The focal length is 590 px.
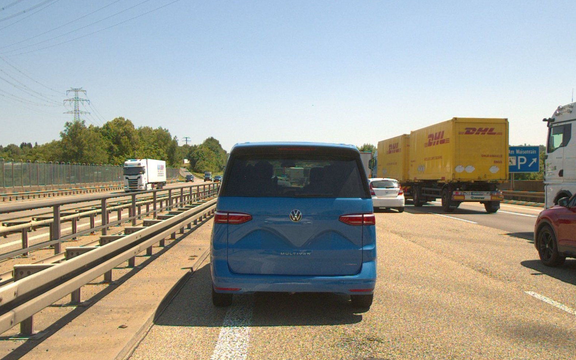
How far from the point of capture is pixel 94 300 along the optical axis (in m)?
6.79

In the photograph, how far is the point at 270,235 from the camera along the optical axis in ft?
20.5

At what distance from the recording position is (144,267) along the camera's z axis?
30.3ft

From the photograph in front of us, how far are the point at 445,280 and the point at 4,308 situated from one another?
6.60m

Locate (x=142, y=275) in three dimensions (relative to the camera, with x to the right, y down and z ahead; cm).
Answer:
(-208, 131, 849)

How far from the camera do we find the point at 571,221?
387 inches

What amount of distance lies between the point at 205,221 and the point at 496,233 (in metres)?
8.61

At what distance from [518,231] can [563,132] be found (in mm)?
2952

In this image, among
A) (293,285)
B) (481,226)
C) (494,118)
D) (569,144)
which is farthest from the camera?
(494,118)

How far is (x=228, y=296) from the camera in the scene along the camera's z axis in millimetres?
6152

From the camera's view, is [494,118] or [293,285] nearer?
[293,285]

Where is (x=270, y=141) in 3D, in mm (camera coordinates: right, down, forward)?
(-203, -416, 6644)

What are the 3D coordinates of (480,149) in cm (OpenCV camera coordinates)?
(854, -129, 2631)

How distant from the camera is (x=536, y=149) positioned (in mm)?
40580

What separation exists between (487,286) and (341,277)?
3254 millimetres

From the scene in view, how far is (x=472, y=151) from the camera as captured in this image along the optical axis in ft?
86.3

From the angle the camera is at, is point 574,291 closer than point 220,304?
No

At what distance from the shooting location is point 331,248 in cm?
622

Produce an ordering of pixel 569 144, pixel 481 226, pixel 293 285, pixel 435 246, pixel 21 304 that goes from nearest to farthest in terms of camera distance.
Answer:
pixel 21 304
pixel 293 285
pixel 435 246
pixel 569 144
pixel 481 226

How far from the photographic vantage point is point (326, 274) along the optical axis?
6.24 meters

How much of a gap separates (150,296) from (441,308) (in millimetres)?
3479

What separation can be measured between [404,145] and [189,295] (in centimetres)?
2893

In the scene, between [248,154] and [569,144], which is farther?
[569,144]
